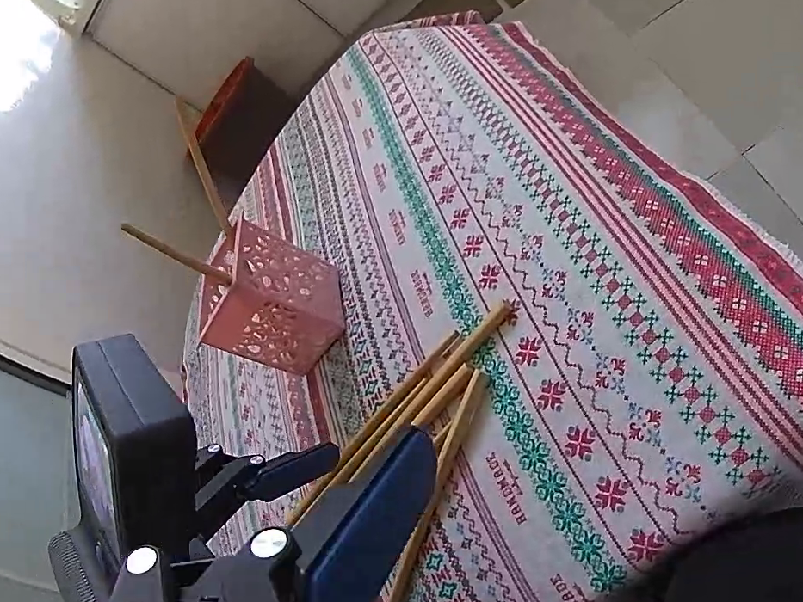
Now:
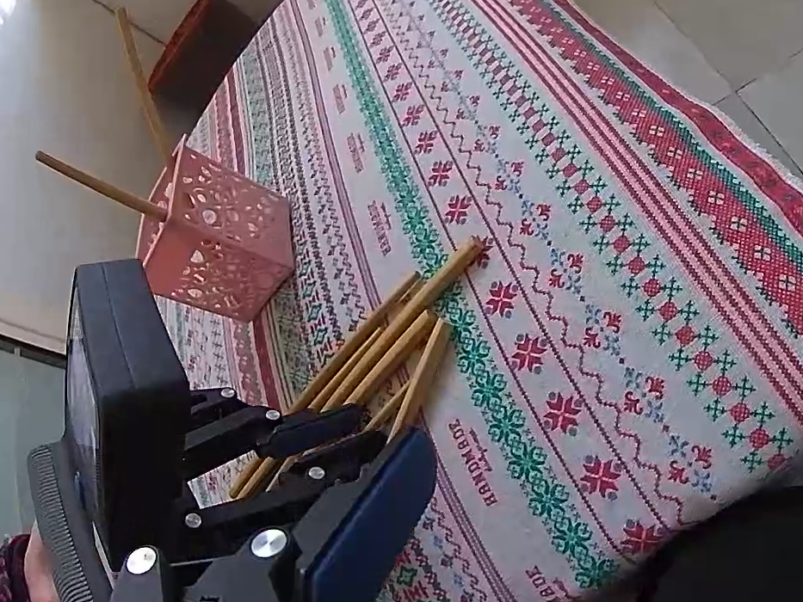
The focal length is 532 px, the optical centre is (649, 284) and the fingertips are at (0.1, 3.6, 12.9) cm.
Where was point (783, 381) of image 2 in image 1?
[757, 408]
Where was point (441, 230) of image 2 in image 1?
[476, 295]
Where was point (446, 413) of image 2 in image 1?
[483, 447]
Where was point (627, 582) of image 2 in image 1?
[638, 592]
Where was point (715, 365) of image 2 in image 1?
[701, 397]
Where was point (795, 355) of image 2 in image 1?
[766, 386]
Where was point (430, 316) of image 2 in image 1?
[468, 367]
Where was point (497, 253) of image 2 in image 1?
[524, 313]
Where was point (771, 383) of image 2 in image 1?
[747, 411]
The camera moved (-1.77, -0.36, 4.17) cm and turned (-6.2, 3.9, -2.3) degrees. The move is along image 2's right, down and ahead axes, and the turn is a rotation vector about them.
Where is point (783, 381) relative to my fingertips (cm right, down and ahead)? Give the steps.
Same point in image 1: (757, 408)
Lens distortion: small
With the camera's turn undone = (757, 408) rotated by (6.2, -3.9, 2.3) degrees = (714, 351)
Parallax in x = 714 - 783 = -69 px
Pixels from centre = 714 - 649 = 65 px
Depth = (focal length * move right - pixels from centre * move ahead) / parallax = (532 * (-1.77) - 65 * 4.17) / (-69) = (-941.64 - 271.05) / (-69) = -1212.69 / (-69) = 17.6 cm
Right of the camera ~ 4.6 cm
Down from the camera ~ 3.3 cm
From the fingertips = (right, down, depth) - fingertips = (4.6, 3.3, 17.6) - (0.1, 3.6, 12.9) = (4.5, -0.3, 4.7) cm
If I closed now, would that point be between the fingertips? no
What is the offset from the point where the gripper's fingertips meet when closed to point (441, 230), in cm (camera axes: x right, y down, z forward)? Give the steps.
Same point in image 1: (476, 295)
Lens distortion: small
With the camera's turn undone = (476, 295) rotated by (6.2, -3.9, 2.3) degrees = (435, 229)
Parallax in x = 435 - 441 = -6 px, too small to triangulate
Depth ~ 24.9 cm
Right of the camera ~ -10.3 cm
Down from the camera ~ -2.7 cm
From the fingertips = (right, down, depth) - fingertips = (-10.3, -2.7, 24.9) - (0.1, 3.6, 12.9) = (-10.4, -6.3, 12.0) cm
If I closed now, would that point be between the fingertips? no
